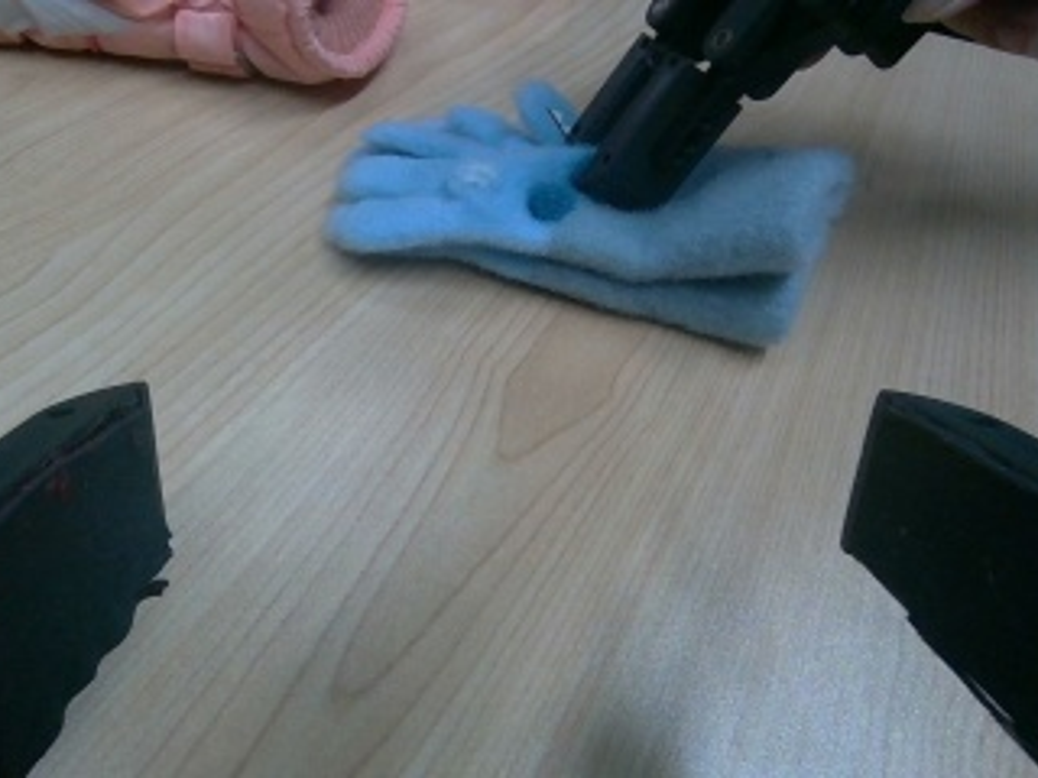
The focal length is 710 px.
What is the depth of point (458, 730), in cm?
11.3
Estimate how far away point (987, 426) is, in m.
0.077
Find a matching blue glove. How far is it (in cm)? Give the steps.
Location: (458, 192)
Edges: (366, 149), (817, 255)
Apparent size = sqrt((817 - 366)**2 + (255 - 149)**2) = 463 px
Physical size ~ 13.3 cm
Depth = focal length * physical size / apparent size = 710 * 13.3 / 463 = 20.4 cm
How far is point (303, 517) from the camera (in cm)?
13.8
